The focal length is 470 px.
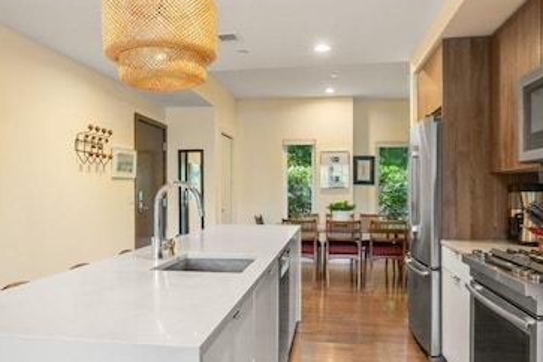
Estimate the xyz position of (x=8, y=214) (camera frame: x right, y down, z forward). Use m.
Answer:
(-1.97, 0.26, 3.44)

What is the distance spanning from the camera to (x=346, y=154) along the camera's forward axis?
24.5ft

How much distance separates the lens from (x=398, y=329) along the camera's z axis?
3.98 m

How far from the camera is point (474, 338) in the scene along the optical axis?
7.58ft

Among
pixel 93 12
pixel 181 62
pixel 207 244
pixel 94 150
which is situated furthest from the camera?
pixel 94 150

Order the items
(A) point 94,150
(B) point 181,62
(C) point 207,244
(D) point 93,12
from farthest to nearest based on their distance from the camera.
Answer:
(A) point 94,150, (D) point 93,12, (C) point 207,244, (B) point 181,62

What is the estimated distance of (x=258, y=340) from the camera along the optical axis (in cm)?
179

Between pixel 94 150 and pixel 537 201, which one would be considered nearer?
pixel 537 201

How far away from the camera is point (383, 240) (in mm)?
5813

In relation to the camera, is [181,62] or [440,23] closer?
[181,62]

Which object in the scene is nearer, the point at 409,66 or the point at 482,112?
the point at 482,112

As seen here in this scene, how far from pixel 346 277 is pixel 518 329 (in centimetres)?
465

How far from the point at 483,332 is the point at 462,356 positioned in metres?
0.59

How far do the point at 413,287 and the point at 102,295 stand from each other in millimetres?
2826

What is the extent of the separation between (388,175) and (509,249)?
510cm

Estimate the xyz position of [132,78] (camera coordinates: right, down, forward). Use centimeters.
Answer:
(-63, -46, 212)

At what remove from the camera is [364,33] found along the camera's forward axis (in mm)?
3945

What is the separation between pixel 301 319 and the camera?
426 cm

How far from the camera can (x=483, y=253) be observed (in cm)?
238

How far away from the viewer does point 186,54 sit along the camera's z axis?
2.01 metres

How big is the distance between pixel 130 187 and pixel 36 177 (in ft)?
5.58

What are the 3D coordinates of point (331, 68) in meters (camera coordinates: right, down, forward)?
(0.66, -1.25, 5.33)

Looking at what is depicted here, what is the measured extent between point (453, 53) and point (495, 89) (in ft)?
1.29
